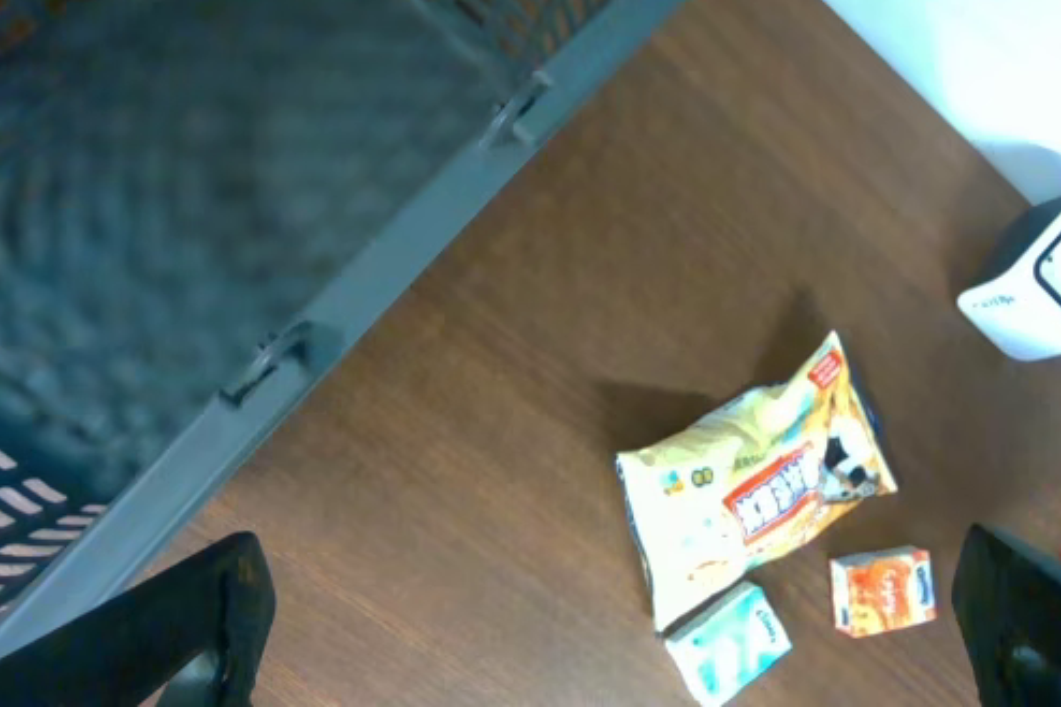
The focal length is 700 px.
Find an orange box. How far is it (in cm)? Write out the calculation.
Pixel: (881, 579)
Endpoints: (876, 553), (888, 630)
Span in the image = √((888 - 876)² + (630 - 553)²) = 78 px
True span ≈ 5.8 cm
Depth = focal length · true span / span in the image = 700 · 5.8 / 78 = 52.1 cm
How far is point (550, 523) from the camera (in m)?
0.475
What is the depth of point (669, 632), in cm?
48.6
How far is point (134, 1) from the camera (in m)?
0.409
